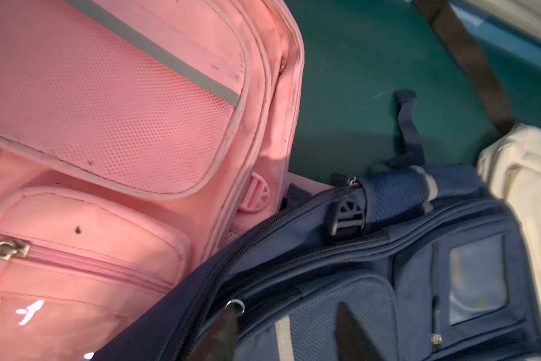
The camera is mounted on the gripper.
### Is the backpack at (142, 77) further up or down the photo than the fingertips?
up

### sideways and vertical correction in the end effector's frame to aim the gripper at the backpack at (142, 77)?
9.9 cm to the left and 7.7 cm up

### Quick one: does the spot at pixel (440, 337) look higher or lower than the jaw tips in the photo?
lower

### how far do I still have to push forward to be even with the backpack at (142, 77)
about 9.9 cm

